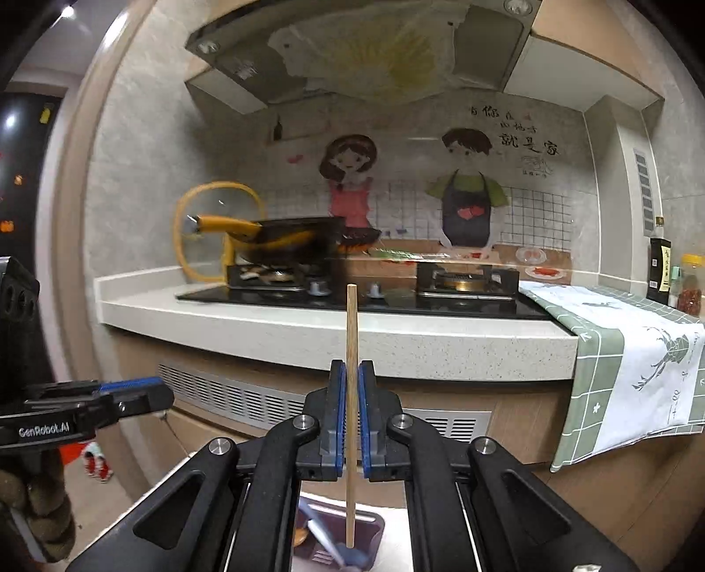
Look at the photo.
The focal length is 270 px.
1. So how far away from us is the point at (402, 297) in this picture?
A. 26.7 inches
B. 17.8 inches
B
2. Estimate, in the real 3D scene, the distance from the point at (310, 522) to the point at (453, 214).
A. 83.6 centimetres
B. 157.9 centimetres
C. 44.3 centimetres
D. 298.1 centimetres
A
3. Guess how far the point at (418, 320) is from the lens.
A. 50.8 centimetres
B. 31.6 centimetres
B
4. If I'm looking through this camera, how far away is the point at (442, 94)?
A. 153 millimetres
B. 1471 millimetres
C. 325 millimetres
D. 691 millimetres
D
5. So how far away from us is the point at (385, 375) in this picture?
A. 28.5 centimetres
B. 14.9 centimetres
A
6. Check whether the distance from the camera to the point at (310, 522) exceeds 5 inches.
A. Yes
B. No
A
